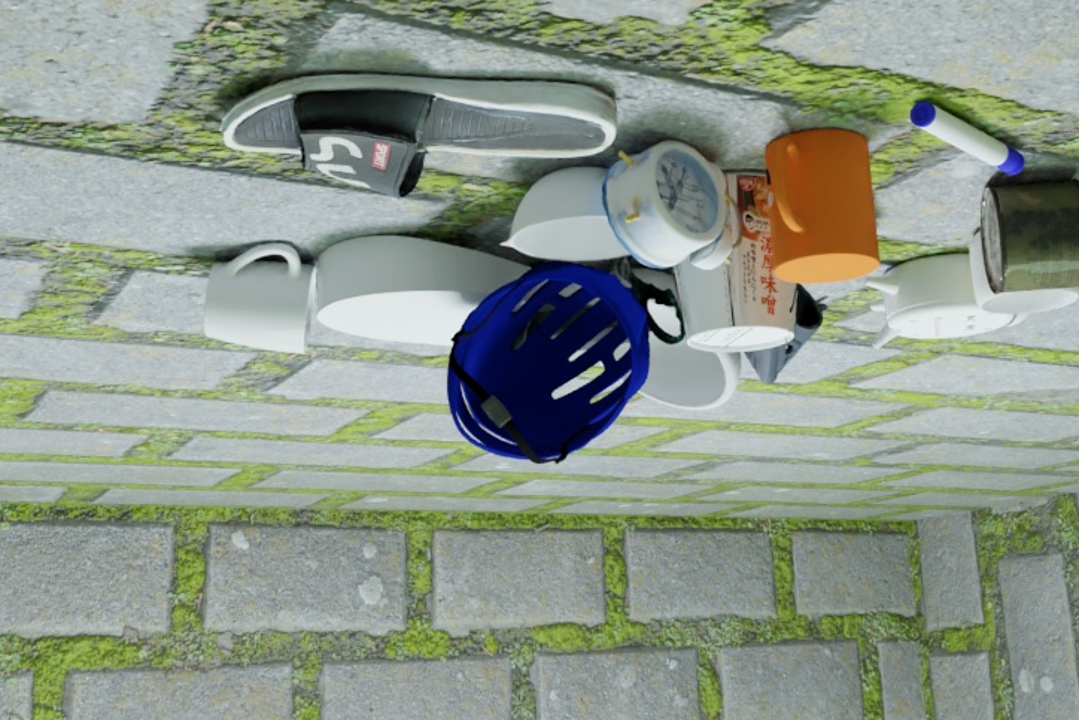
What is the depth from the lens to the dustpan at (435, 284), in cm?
127.6
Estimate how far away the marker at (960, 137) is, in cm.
100.2
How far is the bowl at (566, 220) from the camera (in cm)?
106.3
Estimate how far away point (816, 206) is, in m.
0.961
